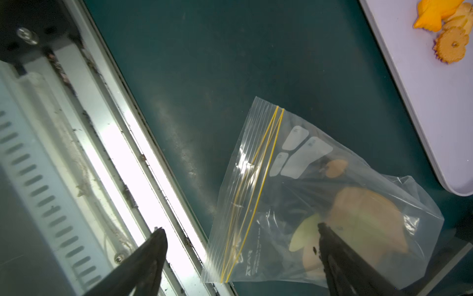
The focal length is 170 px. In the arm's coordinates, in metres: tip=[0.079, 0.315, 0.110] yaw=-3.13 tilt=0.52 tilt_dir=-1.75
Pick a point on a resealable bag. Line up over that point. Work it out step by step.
Resealable bag: pixel (298, 182)
Going straight down, the gripper lands at: (233, 194)
Offset right in the image ≈ 0.076 m
Offset up in the image ≈ 0.014 m
Image right, in the arm's axes = (cos(yaw), sin(yaw)) = (cos(-3.13), sin(-3.13)) = (-1.000, -0.012)
Image up, in the arm's axes = (-sin(yaw), cos(yaw)) = (0.012, -1.000)
Move = offset right * image right + offset up * image up = 0.076 * (-1.000, -0.012) + 0.014 * (0.012, -1.000) = (-0.076, -0.015) m
Target = tip + move = (0.079, 0.315) + (-0.076, -0.015) = (0.003, 0.300) m
Distance to move = sqrt((-0.076)^2 + (-0.015)^2) = 0.077 m
Lined up before the move (within 0.02 m)? 0.077 >= 0.02, so no
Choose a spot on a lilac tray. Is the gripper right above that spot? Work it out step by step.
Lilac tray: pixel (434, 84)
Going straight down, the gripper lands at: (233, 194)
Offset right in the image ≈ 0.271 m
Offset up in the image ≈ 0.135 m
Image right, in the arm's axes = (cos(yaw), sin(yaw)) = (cos(-3.13), sin(-3.13)) = (-1.000, -0.012)
Image up, in the arm's axes = (-sin(yaw), cos(yaw)) = (0.012, -1.000)
Move = offset right * image right + offset up * image up = 0.271 * (-1.000, -0.012) + 0.135 * (0.012, -1.000) = (-0.269, -0.138) m
Target = tip + move = (0.079, 0.315) + (-0.269, -0.138) = (-0.190, 0.177) m
Distance to move = sqrt((-0.269)^2 + (-0.138)^2) = 0.302 m
Lined up (within 0.02 m)? 0.302 >= 0.02, so no
